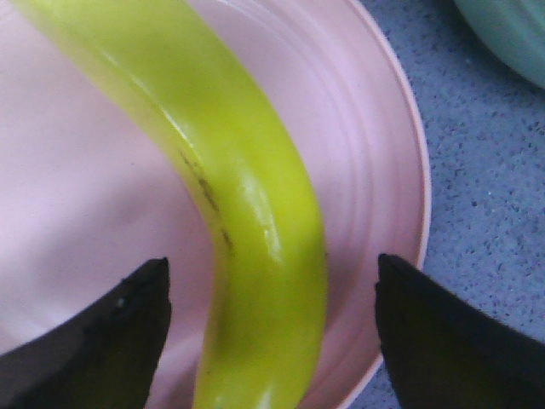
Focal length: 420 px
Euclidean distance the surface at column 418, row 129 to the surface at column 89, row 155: 12.2 centimeters.
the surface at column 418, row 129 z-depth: 16.1 centimeters.
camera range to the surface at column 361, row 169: 16.9 centimeters.
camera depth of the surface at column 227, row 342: 12.1 centimeters.
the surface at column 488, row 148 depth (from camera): 19.9 centimeters.
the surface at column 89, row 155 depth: 15.1 centimeters.
